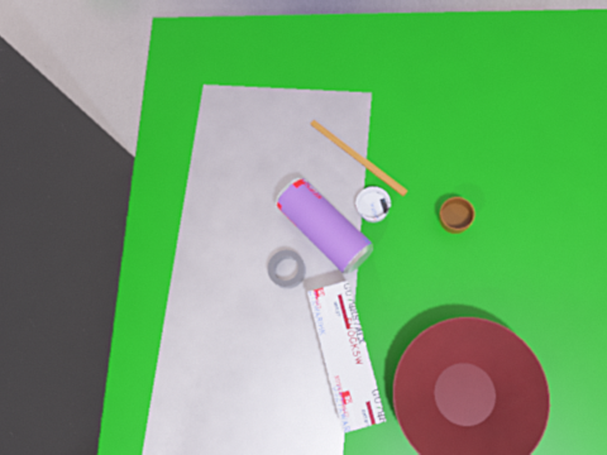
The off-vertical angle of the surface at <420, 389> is 48°.
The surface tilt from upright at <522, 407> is 48°.
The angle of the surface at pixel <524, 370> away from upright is 47°.
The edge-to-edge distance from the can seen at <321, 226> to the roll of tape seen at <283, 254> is 0.9 inches.
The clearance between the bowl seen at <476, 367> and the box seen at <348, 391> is 0.5 inches.
